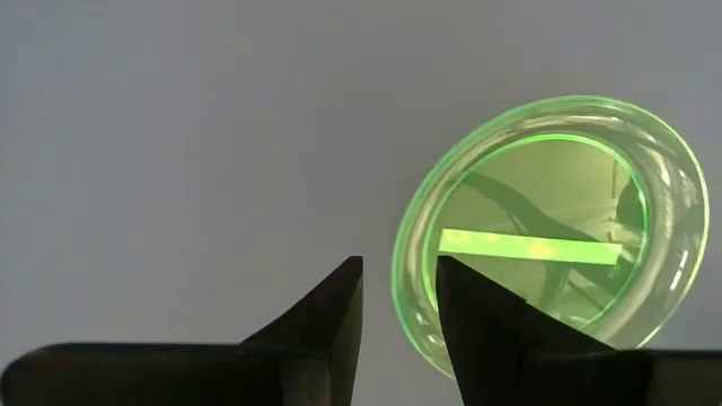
Q: Along the line the hand is pointing, how far ahead of the fingertips does the small translucent green plate near column 542, row 226 lie? (Unit: millimeters) Answer in JSON.
A: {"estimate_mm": 80}
Q: Work out how far left or right the small translucent green plate near column 542, row 226 is from the claw. (Unit: millimeters) Answer in JSON. Use signs: + is right.
A: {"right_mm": 83}
